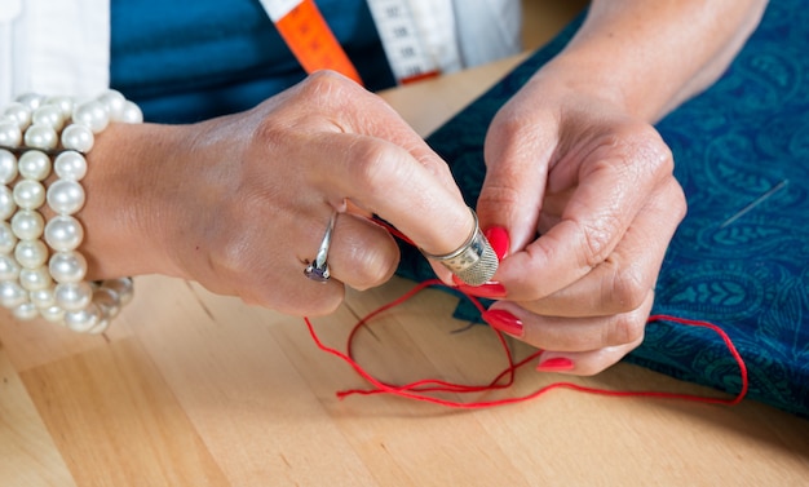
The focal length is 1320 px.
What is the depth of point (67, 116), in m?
0.479
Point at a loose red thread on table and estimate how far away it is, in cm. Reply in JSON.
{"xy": [509, 370], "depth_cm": 48.9}
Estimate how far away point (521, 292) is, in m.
0.457
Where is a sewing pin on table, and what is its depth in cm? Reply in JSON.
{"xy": [756, 202], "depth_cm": 53.4}
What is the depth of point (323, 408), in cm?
47.6
